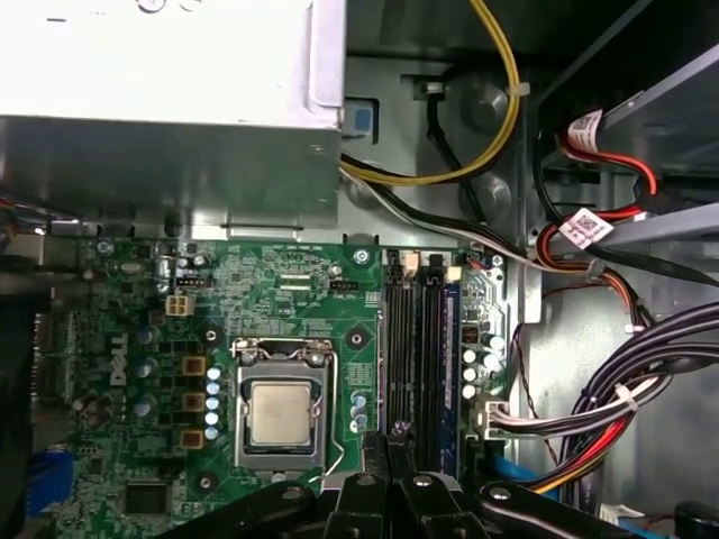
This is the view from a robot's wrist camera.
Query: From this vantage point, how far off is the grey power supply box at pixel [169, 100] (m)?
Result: It's roughly 0.09 metres from the lens.
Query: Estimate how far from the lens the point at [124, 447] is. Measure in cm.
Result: Roughly 22 centimetres.
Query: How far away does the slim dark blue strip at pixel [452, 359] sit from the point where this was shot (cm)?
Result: It's 22 centimetres away.
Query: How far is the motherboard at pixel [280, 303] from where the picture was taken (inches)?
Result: Depth: 9 inches.
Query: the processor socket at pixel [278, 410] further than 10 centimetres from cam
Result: yes
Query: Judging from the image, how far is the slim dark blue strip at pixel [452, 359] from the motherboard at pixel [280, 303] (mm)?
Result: roughly 92 millimetres
